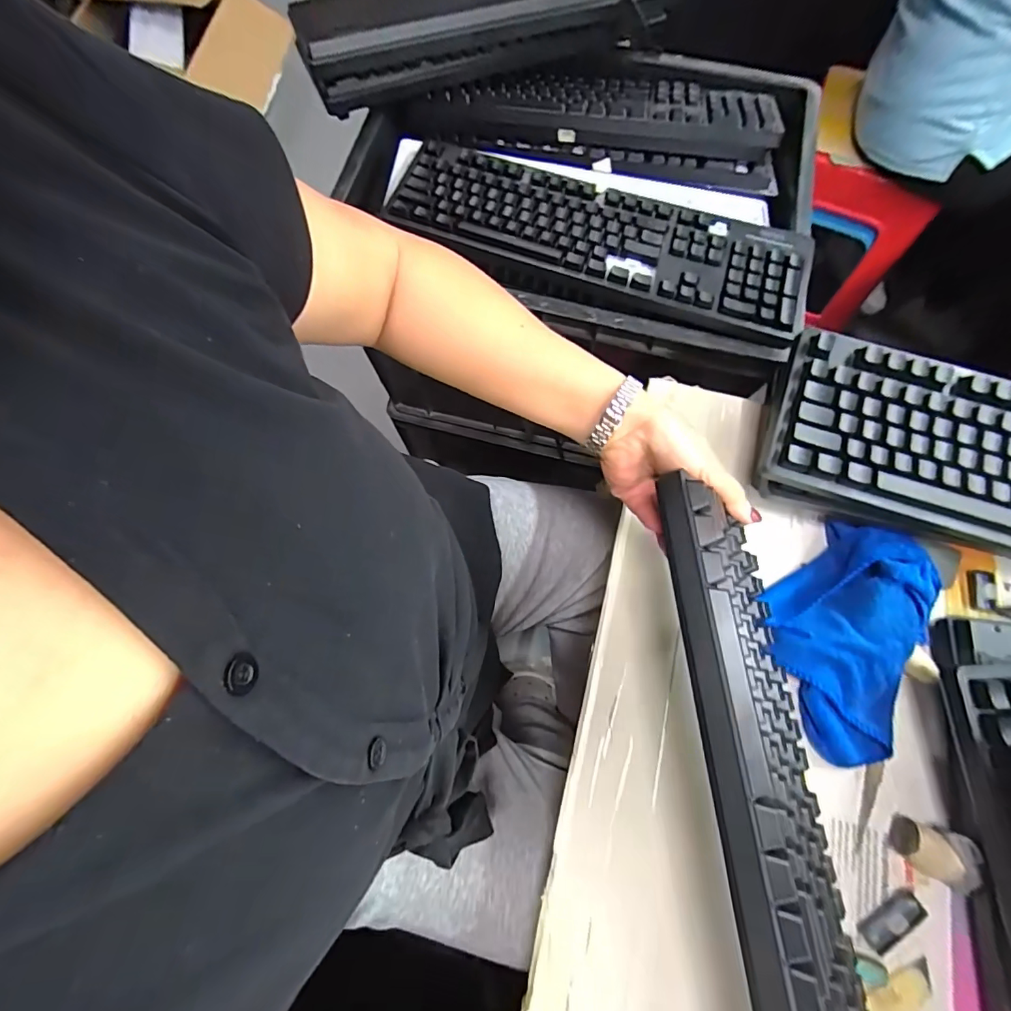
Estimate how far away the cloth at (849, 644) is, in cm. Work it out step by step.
Endpoints: (848, 522), (848, 768)
Real span ≈ 21.0 cm
Span in pixels = 768 − 522 = 246 px
Focal length ≈ 460 px
Distance = focal length × real span ÷ span in pixels = 460 × 21.0 ÷ 246 = 39.3 cm
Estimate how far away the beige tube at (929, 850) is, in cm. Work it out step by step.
Endpoints: (888, 828), (981, 875)
Real span ≈ 8.0 cm
Span in pixels = √((981 − 888)² + (875 − 828)²) = 104 px
Distance = focal length × real span ÷ span in pixels = 460 × 8.0 ÷ 104 = 35.4 cm
